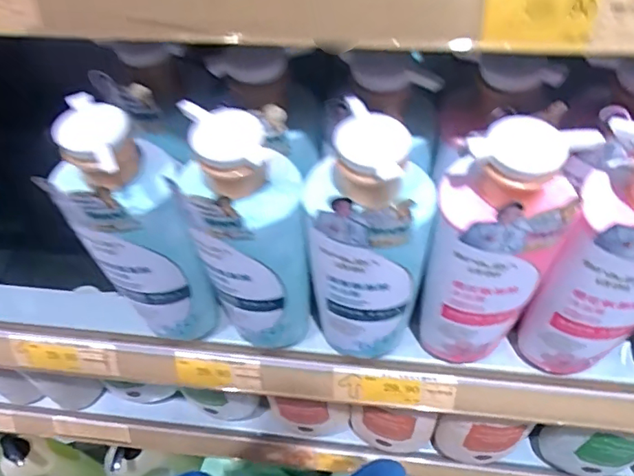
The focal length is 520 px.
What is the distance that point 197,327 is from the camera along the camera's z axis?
46.5 cm

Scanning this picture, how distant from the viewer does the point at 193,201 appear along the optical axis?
0.309 meters

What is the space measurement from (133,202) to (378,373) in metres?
0.260

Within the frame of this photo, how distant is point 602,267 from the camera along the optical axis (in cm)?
32.0

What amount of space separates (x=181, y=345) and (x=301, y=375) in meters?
0.115

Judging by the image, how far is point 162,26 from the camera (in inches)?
11.16

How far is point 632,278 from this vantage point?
317 mm

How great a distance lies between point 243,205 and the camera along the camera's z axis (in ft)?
1.059

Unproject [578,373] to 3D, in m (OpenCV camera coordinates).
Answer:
(0.224, 0.116, 0.448)

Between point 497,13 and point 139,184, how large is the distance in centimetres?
23.6

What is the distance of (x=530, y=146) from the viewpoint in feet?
0.953

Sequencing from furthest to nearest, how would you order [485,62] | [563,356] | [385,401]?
1. [385,401]
2. [563,356]
3. [485,62]

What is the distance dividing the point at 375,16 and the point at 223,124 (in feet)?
0.347

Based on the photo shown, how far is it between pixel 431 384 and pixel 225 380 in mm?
190

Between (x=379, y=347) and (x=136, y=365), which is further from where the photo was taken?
(x=136, y=365)

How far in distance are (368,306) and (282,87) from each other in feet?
0.542

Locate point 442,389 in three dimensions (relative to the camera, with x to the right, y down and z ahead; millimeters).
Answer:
(112, 135, 467)

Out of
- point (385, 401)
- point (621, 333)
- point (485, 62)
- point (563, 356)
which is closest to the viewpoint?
point (485, 62)

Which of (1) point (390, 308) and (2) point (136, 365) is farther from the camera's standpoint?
(2) point (136, 365)

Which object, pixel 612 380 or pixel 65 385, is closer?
pixel 612 380

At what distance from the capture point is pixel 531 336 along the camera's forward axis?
428 mm

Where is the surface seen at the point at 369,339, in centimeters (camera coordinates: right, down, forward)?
(4.3, 8.3, 42.8)

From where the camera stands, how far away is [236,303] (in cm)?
40.7
